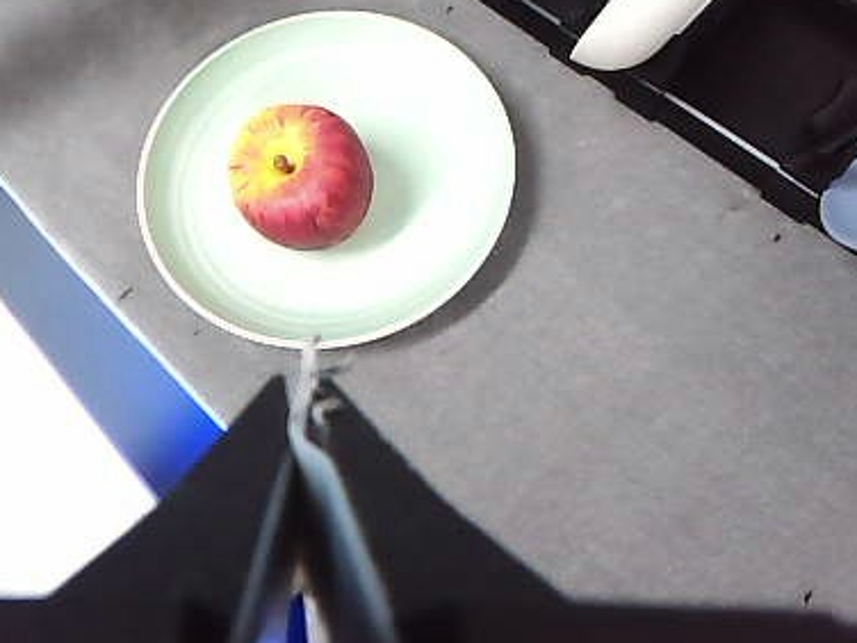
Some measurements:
Is the width of the green plate above 130 millimetres?
=> yes
would the apple be more than 140 millimetres across
=> no
Tell me how far into the scene the apple sits, measured from the camera.
=> about 492 millimetres
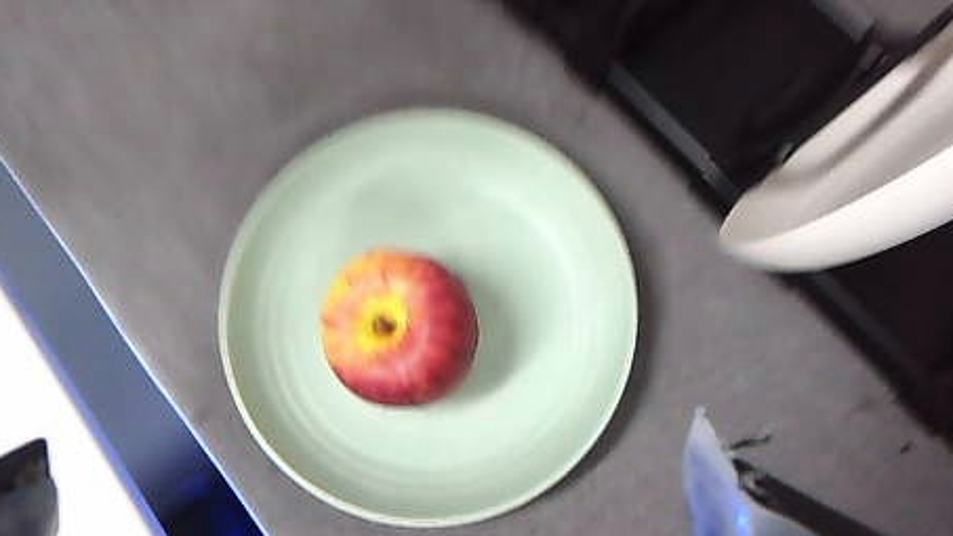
Tell me how far into the scene the apple sits, measured from the camera.
=> about 410 millimetres
